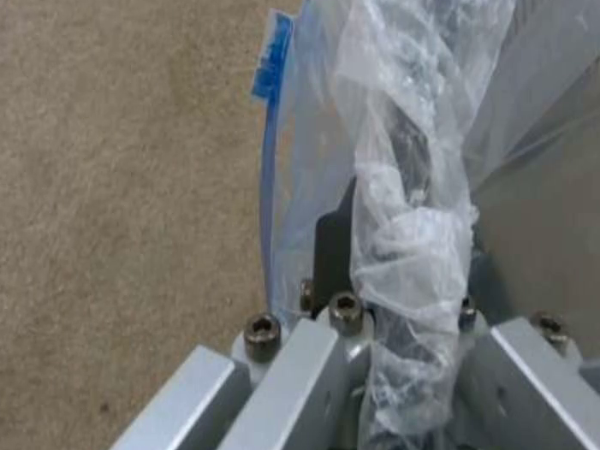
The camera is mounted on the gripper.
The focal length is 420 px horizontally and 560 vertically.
- If you stretched a string from the spot at column 406, row 440 straight to the spot at column 383, row 289, how long would it be? Answer in metres.
- 0.025 m
- How far apart are the spot at column 2, row 398 and the spot at column 436, row 420 in real space, point to point? Answer in metres.
- 0.340 m
- Is the spot at column 56, row 394 nearer the camera than the spot at column 355, row 25, or is it the reverse?
- the spot at column 355, row 25
- Let me know whether the spot at column 341, row 239 is farther from the camera than 0.06 m.
- yes
- Q: distance between the spot at column 355, row 25 and the spot at column 341, row 239? Answer in metres.
- 0.043 m
- The spot at column 383, row 289 or the spot at column 2, row 398, which one's closer?
- the spot at column 383, row 289
- How far away from the viewer does the spot at column 436, row 420 sit? Answer in metres.
- 0.089 m
